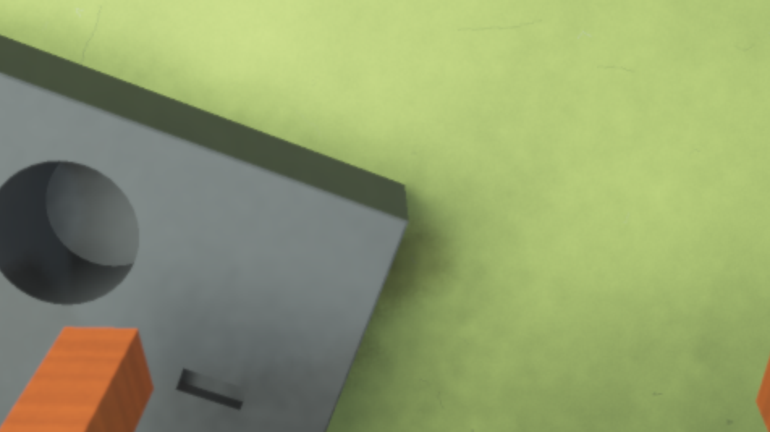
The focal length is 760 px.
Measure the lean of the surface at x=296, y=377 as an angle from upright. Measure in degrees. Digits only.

90

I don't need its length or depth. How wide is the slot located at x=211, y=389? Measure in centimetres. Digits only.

0.5

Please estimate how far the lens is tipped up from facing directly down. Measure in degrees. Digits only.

13

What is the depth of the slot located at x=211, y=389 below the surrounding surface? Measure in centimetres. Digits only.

0.4

